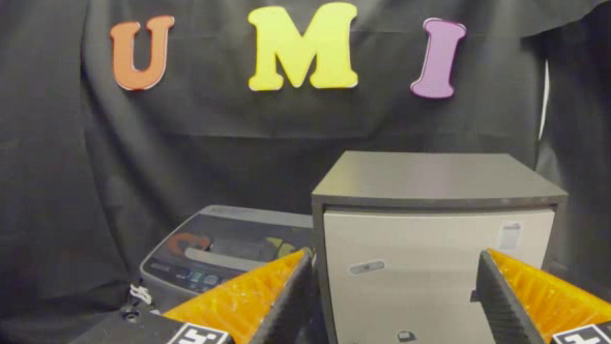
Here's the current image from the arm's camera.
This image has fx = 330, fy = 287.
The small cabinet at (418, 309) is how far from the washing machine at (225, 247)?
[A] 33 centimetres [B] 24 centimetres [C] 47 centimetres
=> C
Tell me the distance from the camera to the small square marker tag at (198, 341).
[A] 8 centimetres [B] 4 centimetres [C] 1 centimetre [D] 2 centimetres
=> A
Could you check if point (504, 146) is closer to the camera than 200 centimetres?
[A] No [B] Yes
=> B
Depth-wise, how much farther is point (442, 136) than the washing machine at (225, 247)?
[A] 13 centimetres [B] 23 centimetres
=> B
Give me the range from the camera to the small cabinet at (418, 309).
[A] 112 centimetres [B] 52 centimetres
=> B
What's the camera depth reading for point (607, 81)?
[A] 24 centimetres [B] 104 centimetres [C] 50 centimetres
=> C
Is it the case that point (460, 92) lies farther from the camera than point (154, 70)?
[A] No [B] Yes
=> A
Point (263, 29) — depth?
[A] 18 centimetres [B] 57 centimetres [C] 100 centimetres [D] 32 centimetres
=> C
